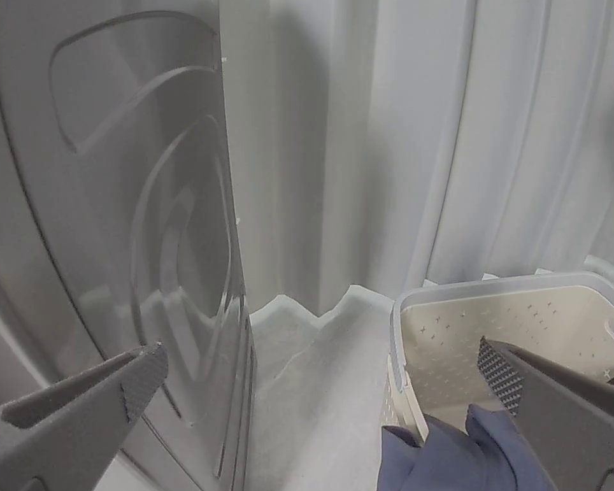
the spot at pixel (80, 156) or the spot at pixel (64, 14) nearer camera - the spot at pixel (64, 14)
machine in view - YES
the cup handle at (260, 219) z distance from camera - can't see any cup handle
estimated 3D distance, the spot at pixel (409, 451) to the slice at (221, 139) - not in this picture
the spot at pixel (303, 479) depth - 547 mm
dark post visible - NO
